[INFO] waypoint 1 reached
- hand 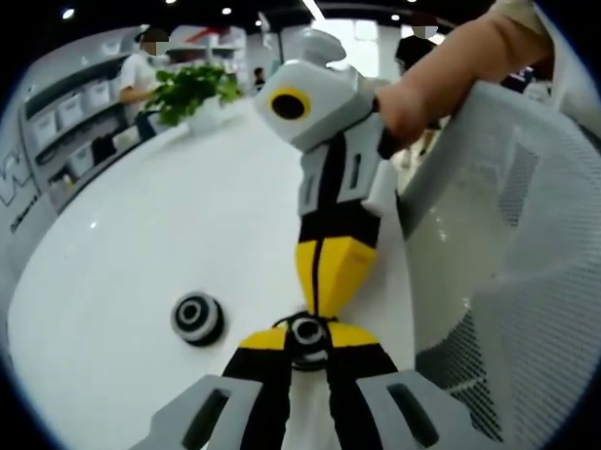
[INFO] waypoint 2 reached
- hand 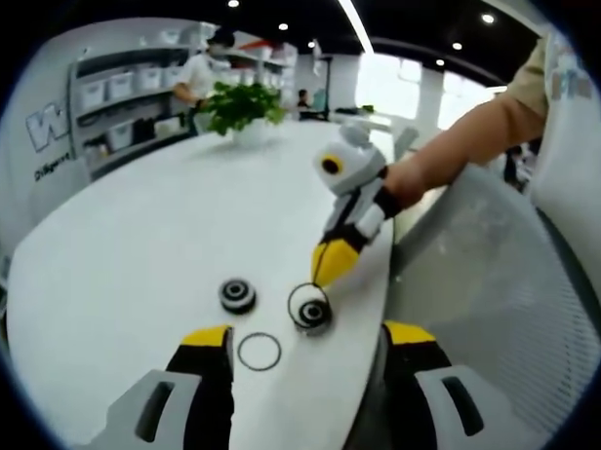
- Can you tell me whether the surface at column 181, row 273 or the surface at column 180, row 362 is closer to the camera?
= surface at column 180, row 362
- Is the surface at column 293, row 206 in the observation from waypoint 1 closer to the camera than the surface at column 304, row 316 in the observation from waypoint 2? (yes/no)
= No.
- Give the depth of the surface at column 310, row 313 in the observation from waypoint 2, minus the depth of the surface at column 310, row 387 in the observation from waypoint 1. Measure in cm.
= 9.5
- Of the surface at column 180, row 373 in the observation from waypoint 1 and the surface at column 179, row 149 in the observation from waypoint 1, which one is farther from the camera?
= surface at column 179, row 149 in the observation from waypoint 1
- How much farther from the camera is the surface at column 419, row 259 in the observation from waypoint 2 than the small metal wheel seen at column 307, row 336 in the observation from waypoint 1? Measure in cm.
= 15.5
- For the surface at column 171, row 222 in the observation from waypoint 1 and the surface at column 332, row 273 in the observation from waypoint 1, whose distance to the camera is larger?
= surface at column 171, row 222 in the observation from waypoint 1
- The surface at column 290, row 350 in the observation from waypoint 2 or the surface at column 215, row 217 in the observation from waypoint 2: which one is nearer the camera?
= surface at column 290, row 350 in the observation from waypoint 2
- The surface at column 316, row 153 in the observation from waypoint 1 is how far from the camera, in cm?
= 16.1
